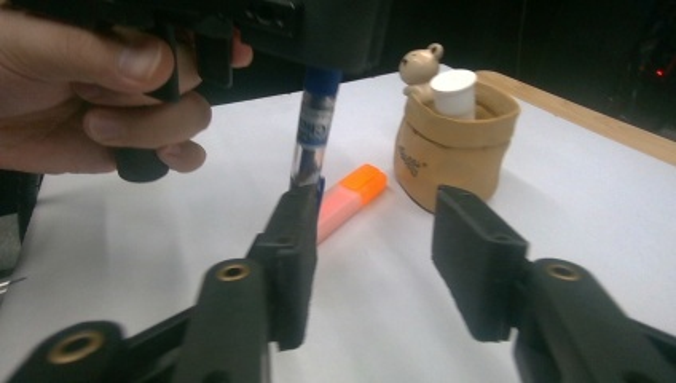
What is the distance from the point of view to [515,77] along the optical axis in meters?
1.355

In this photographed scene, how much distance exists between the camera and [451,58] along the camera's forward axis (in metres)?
1.299

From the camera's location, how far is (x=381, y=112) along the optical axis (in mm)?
401

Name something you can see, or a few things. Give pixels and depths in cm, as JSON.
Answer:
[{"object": "white cylinder", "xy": [453, 91], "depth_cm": 20.1}]

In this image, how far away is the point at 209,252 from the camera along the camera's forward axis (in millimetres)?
229

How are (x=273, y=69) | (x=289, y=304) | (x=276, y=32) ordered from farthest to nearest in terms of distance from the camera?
(x=273, y=69) → (x=276, y=32) → (x=289, y=304)

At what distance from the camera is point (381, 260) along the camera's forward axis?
22.3 cm

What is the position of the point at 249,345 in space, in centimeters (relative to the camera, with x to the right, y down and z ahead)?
(-1.3, 2.2, 4.9)

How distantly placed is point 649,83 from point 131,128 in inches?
84.52

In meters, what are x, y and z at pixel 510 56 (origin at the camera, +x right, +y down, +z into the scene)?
(0.661, -0.515, 1.317)

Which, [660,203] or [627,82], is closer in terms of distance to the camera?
[660,203]

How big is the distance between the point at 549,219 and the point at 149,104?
267 millimetres

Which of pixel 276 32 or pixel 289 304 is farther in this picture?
pixel 276 32

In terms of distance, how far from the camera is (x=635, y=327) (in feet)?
0.170

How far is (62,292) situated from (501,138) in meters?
0.284

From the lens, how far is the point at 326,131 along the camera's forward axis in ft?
0.409

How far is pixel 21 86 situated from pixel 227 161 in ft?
0.622

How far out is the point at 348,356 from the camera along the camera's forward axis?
6.81 inches
